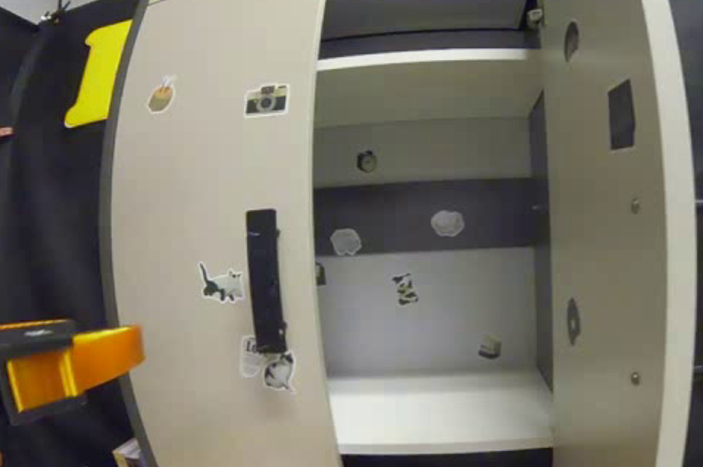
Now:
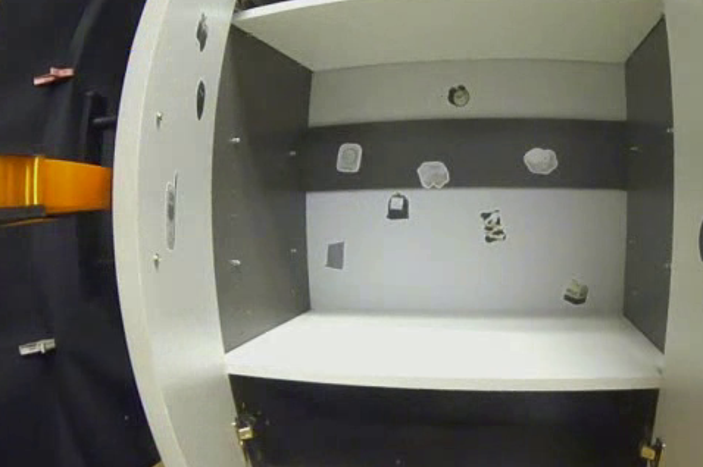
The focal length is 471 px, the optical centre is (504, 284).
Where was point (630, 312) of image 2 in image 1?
[541, 365]
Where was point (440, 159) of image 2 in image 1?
[351, 226]
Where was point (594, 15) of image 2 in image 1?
[484, 77]
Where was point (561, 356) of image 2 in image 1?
[471, 416]
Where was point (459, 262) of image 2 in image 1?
[376, 324]
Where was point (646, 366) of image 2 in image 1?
[542, 426]
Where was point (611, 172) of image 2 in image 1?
[516, 231]
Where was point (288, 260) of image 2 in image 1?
hidden
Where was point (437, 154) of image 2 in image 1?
[348, 222]
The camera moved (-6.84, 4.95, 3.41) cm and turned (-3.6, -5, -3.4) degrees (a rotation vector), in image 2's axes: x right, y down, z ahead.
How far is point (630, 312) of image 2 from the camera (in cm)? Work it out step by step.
In image 1: (541, 365)
Lens distortion: too large to triangulate
Depth ≈ 62.8 cm
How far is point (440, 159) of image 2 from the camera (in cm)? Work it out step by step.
In image 1: (351, 226)
Lens distortion: too large to triangulate
Depth ≈ 64.0 cm
